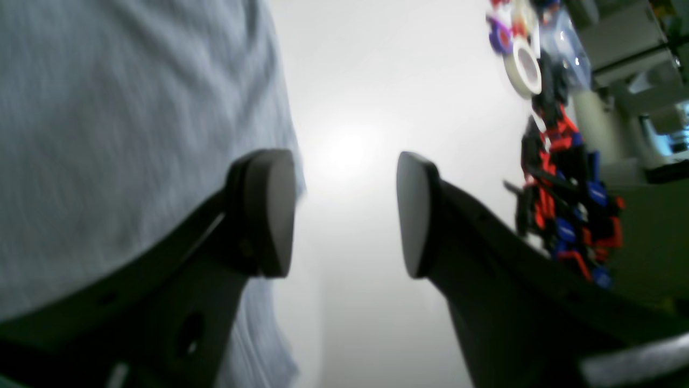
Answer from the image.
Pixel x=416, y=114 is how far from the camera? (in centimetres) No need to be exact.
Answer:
39
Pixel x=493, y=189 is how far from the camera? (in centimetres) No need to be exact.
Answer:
47
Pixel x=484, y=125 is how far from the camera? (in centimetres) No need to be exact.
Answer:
50
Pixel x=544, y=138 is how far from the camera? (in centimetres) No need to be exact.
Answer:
57
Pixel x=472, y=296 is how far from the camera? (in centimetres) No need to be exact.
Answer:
7
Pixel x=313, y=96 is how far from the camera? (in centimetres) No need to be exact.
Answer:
29
